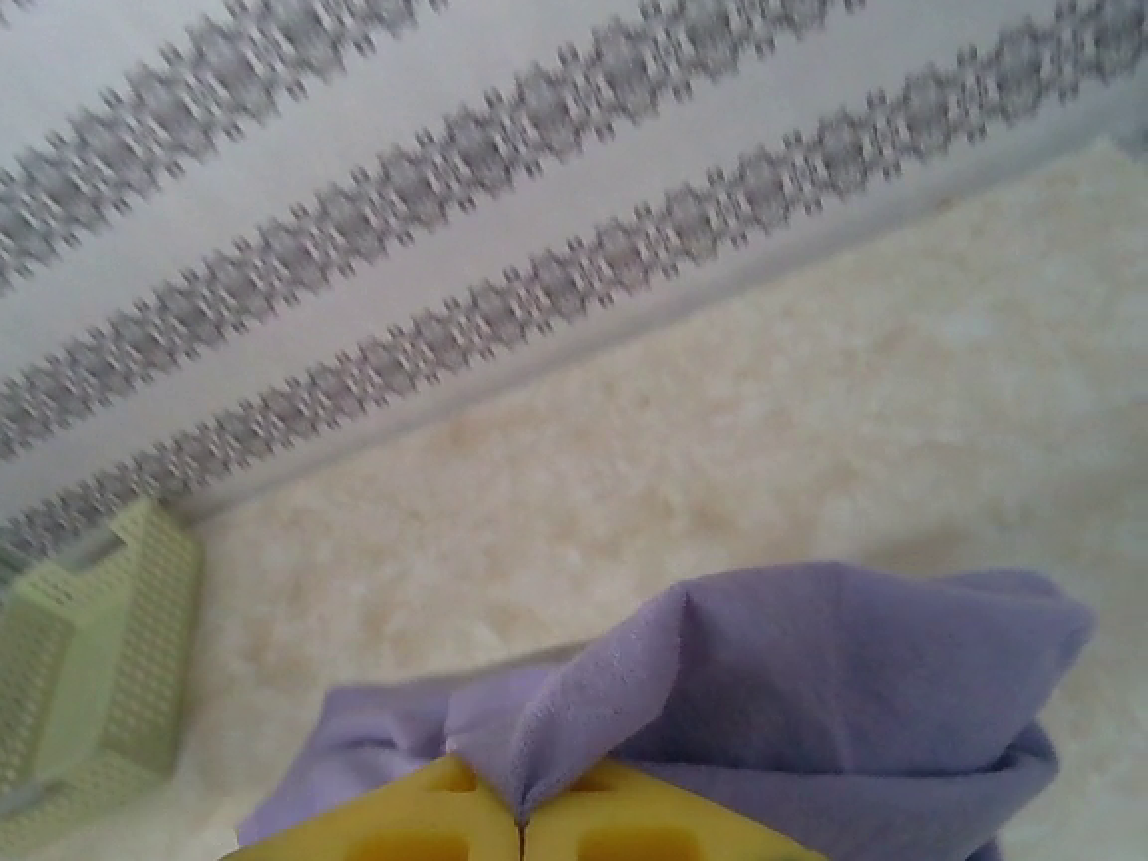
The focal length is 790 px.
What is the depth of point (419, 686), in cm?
57.2
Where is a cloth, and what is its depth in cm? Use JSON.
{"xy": [850, 706], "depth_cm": 11.2}
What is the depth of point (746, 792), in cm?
10.9
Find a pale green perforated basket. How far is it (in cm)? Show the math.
Location: (64, 728)
Edge pixels: (22, 851), (156, 506)
Apparent size = √((156 − 22)² + (851 − 506)²) = 370 px
Physical size ≈ 32.4 cm
Depth = focal length × physical size / apparent size = 790 × 32.4 / 370 = 69.2 cm
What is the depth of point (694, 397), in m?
0.609
